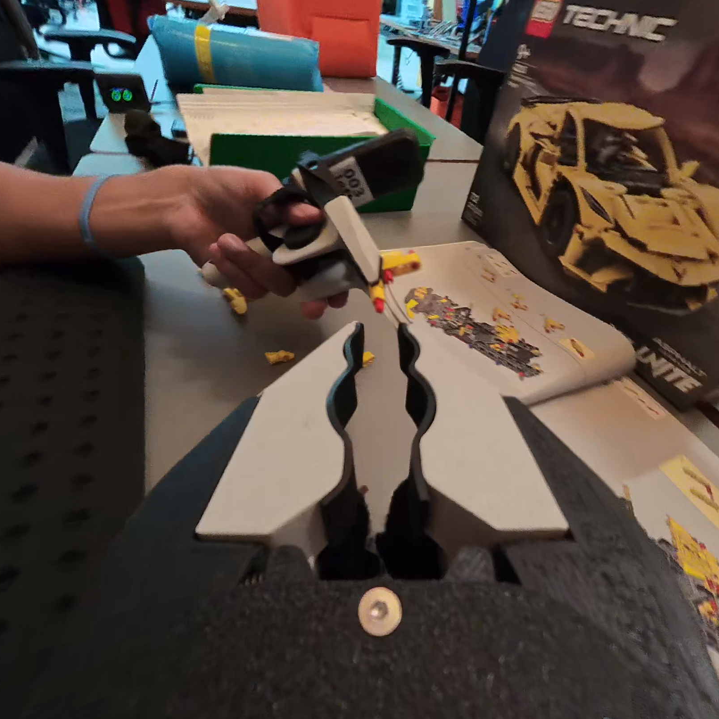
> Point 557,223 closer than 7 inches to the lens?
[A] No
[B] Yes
A
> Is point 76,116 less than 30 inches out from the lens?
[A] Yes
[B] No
B
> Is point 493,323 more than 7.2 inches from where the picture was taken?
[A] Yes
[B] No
A
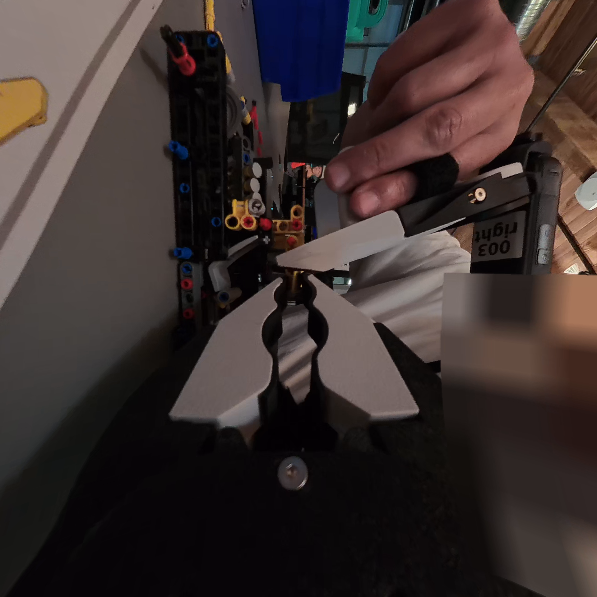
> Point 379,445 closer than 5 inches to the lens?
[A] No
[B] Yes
B
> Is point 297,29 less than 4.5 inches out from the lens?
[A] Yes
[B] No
B
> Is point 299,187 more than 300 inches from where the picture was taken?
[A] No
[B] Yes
A
